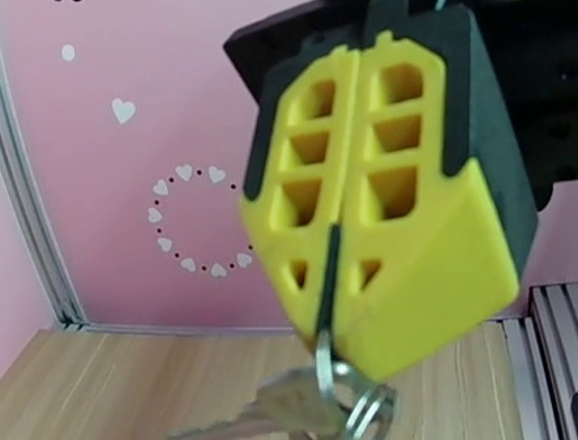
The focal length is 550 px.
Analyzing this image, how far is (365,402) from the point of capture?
0.312 feet

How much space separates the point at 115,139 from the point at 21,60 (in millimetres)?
197

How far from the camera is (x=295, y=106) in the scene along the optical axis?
123 mm

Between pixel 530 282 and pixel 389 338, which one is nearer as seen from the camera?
pixel 389 338

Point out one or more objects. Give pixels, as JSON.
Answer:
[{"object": "keyring", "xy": [369, 415]}, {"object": "keys", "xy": [247, 424]}]

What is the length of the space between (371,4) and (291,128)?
0.04 metres

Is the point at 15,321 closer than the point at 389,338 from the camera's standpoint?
No

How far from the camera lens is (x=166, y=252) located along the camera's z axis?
0.79 m

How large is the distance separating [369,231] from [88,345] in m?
0.75

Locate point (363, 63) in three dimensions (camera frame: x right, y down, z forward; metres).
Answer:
(0.016, -0.035, 0.118)

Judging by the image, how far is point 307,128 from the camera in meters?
0.12

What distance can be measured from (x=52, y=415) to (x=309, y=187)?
65.3 cm

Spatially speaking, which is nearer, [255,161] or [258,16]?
[255,161]

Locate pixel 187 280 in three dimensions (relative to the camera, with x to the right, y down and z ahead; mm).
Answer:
(-151, 89, 799)

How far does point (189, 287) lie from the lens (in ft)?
2.64

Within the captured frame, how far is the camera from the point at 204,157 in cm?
70.4

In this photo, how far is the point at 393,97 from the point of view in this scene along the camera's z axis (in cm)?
11.5

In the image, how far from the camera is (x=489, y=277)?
95 millimetres
